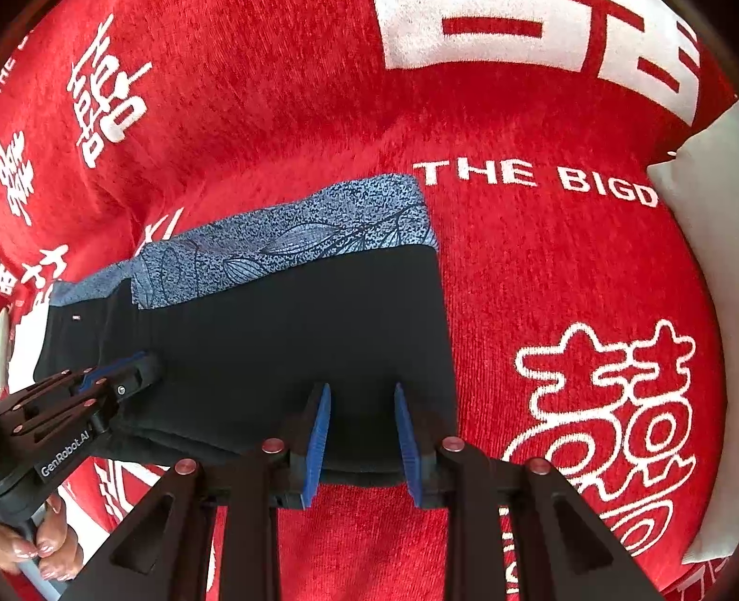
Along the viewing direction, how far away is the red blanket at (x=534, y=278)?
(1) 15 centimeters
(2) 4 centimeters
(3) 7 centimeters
(1) 15 centimeters
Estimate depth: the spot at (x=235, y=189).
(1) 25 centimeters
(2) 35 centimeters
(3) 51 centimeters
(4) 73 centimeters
(1) 25 centimeters
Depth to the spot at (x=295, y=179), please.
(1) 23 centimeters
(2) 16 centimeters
(1) 23 centimeters
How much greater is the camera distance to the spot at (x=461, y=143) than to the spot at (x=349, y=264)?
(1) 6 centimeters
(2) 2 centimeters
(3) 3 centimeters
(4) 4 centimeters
(1) 6 centimeters
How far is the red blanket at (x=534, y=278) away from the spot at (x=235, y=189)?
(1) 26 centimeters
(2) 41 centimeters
(1) 26 centimeters
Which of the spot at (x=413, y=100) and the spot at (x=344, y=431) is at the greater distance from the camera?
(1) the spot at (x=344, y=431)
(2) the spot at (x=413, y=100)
(2) the spot at (x=413, y=100)
